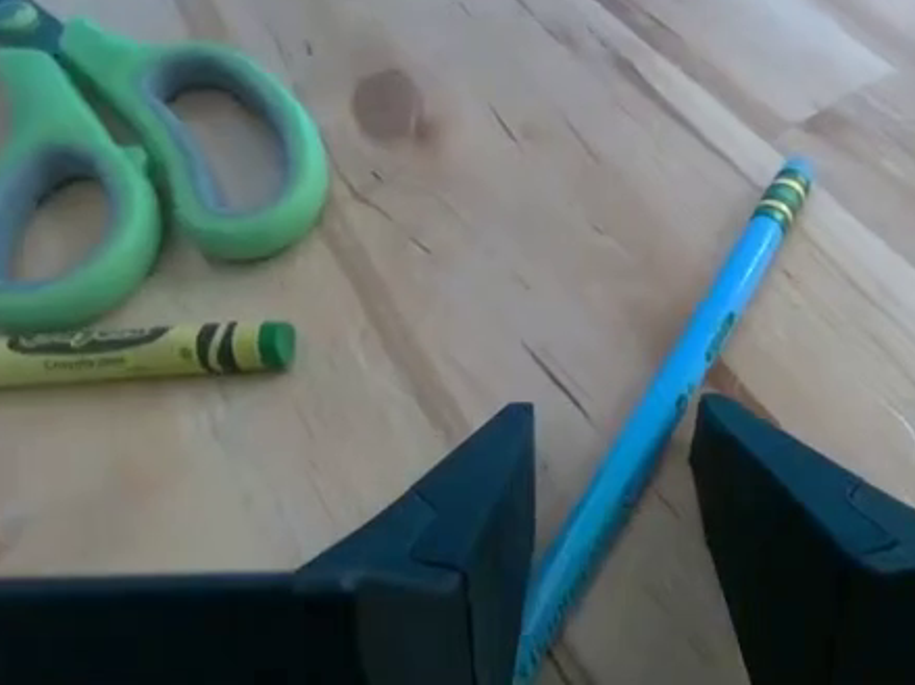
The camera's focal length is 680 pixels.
tool tip to the blue pencil located at [674, 398] = 2cm
